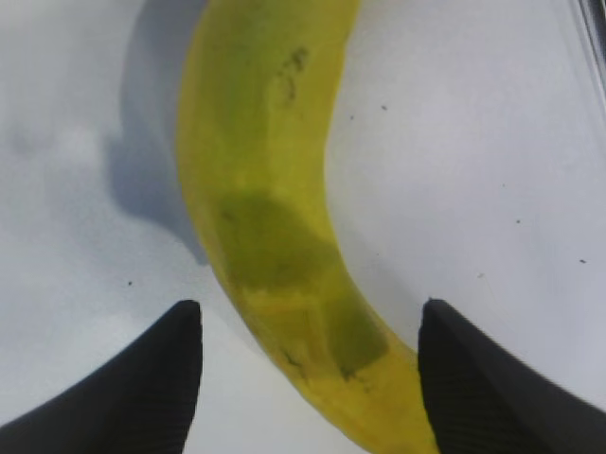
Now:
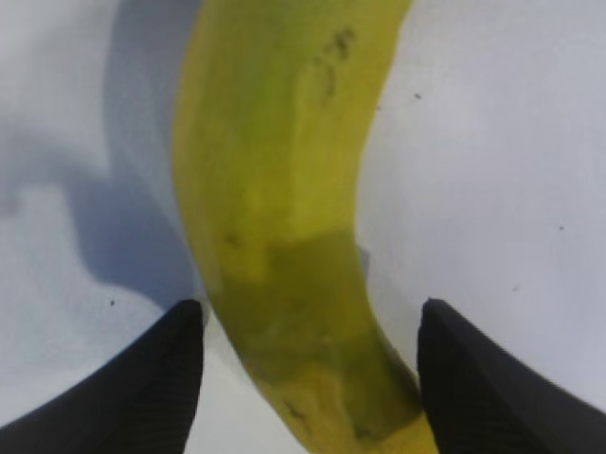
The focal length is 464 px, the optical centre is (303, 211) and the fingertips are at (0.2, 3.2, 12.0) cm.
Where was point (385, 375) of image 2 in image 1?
[362, 323]
